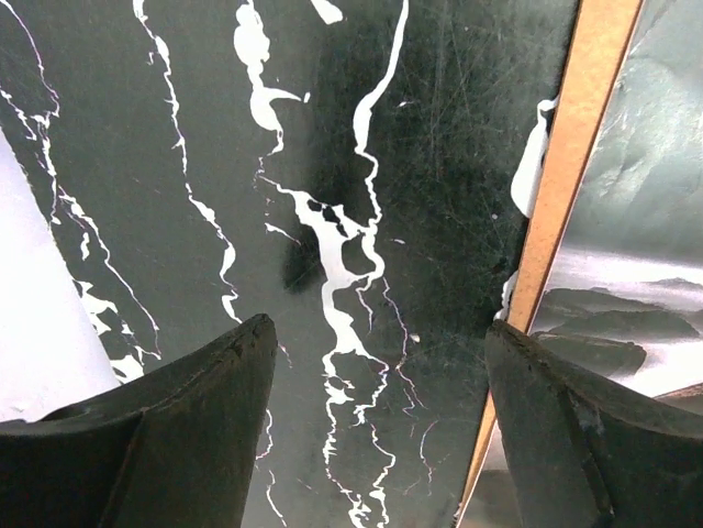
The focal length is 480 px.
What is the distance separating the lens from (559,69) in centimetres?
10.1

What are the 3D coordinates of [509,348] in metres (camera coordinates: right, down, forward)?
(0.040, 0.021, 0.118)

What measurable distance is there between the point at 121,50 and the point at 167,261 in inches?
2.53

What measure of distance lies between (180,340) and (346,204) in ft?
0.298

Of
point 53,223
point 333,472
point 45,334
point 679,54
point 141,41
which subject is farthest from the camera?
point 333,472

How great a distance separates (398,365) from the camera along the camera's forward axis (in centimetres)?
16.5

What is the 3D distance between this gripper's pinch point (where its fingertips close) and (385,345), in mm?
15

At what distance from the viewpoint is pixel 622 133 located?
104 mm

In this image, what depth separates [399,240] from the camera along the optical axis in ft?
0.444

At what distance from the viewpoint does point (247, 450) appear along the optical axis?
0.122 metres

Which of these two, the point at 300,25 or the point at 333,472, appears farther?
the point at 333,472

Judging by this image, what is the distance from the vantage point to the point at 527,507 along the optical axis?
0.103 metres

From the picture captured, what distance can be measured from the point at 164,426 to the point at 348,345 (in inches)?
3.59

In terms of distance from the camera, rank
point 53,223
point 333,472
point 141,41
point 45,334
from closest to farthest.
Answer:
point 141,41 → point 53,223 → point 45,334 → point 333,472

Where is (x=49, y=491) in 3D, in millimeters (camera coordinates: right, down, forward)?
(-33, 25, 54)

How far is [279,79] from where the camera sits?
0.117 meters

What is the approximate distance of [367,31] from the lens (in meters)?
0.106

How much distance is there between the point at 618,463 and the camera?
0.062 metres

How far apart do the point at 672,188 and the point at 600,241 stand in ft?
0.069

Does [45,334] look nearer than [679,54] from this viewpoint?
No

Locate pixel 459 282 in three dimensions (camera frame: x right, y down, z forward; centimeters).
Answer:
(3.2, 0.5, 13.9)

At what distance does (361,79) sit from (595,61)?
0.052 meters

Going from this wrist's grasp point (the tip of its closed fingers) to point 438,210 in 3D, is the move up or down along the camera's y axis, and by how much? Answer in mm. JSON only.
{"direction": "up", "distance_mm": 34}

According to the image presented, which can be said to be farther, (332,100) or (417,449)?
(417,449)

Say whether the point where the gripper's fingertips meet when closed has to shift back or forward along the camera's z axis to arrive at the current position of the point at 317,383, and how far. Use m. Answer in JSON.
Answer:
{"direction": "forward", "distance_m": 0.030}

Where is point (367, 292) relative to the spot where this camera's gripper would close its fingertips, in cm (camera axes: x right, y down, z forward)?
(-0.4, -1.0, 0.0)

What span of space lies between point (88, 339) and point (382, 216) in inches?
5.25
